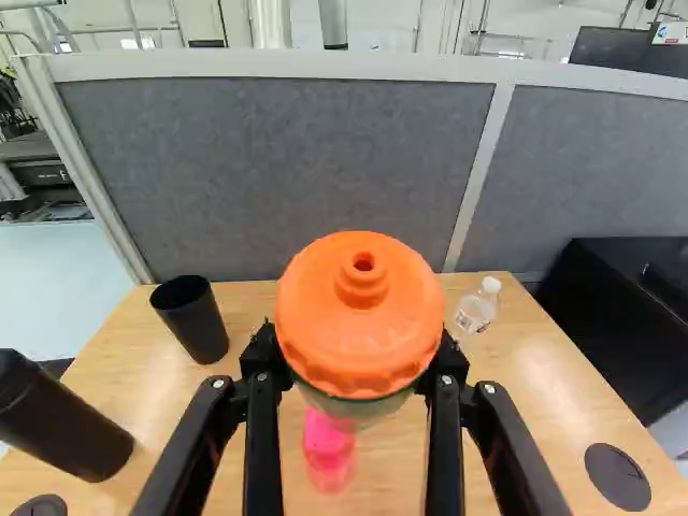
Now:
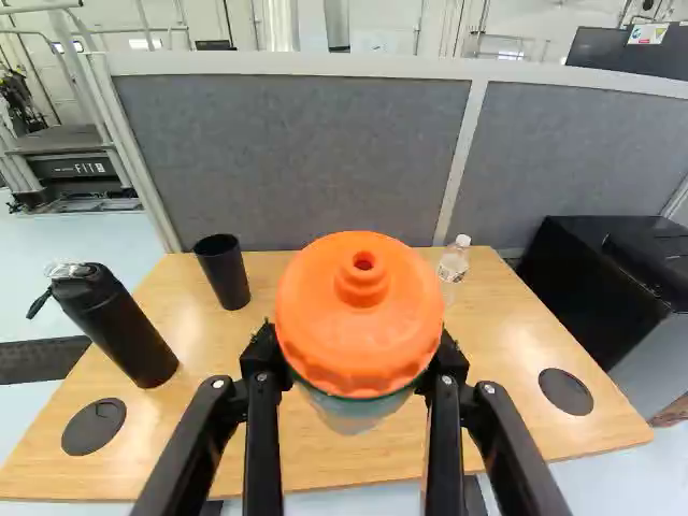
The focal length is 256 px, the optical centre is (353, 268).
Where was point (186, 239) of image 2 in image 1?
[158, 268]
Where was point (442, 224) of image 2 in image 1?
[454, 247]
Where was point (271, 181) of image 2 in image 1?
[255, 202]
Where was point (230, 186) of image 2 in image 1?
[207, 208]
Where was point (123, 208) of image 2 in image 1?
hidden
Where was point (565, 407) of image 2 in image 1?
[619, 500]
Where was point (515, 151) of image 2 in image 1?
[542, 165]
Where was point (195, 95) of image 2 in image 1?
[157, 102]
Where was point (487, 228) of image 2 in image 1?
[505, 251]
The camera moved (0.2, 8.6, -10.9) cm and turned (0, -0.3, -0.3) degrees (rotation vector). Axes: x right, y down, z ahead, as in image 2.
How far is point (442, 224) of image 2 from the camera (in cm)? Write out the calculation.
In image 1: (454, 247)
Lens distortion: small
Corrected for the turn = (454, 247) rotated by (0, 0.3, 0.3) degrees = (456, 247)
Parallax in y = 247 - 224 = 23 px
Pixels from centre = 247 - 268 = -21 px
Depth = (focal length * move down - pixels from centre * move ahead) / parallax = (256 * 8.6 - (-21) * (-10.9)) / 23 = (2201.6 - 228.9) / 23 = 1972.7 / 23 = 85.8 cm
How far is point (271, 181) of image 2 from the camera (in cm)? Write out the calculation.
In image 1: (255, 202)
Lens distortion: small
Corrected for the turn = (255, 202) rotated by (0, 0.3, 0.3) degrees = (257, 202)
Parallax in y = 202 - 181 = 21 px
Pixels from centre = 202 - 268 = -66 px
Depth = (focal length * move down - pixels from centre * move ahead) / parallax = (256 * 8.6 - (-66) * (-10.9)) / 21 = (2201.6 - 719.4) / 21 = 1482.2 / 21 = 70.6 cm
